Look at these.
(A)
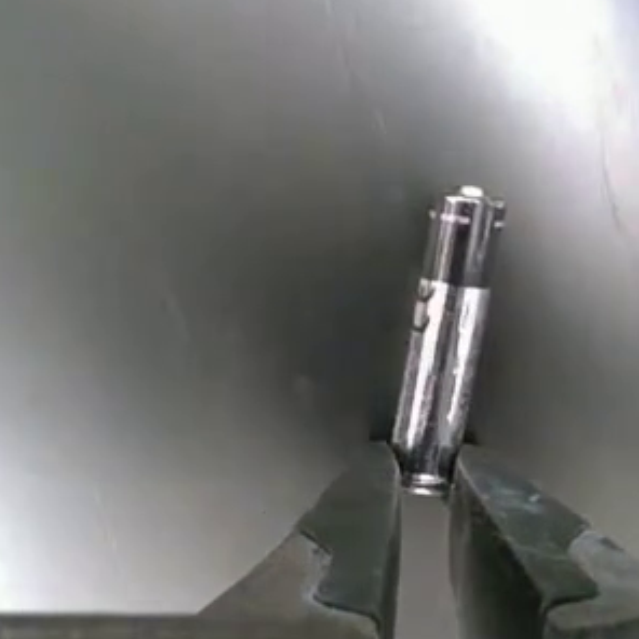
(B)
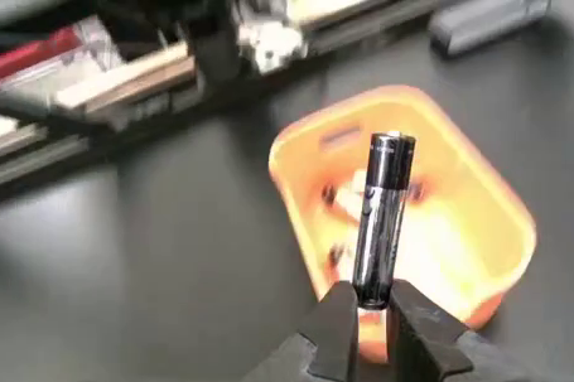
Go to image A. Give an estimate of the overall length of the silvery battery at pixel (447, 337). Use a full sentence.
Measured end to end, the silvery battery at pixel (447, 337) is approximately 1.8 inches.
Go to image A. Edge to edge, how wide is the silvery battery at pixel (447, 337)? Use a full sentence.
The real-world width of the silvery battery at pixel (447, 337) is close to 0.4 inches.
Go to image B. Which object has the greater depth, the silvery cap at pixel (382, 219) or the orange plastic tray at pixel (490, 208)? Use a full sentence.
For the silvery cap at pixel (382, 219) versus the orange plastic tray at pixel (490, 208), the deeper object is the orange plastic tray.
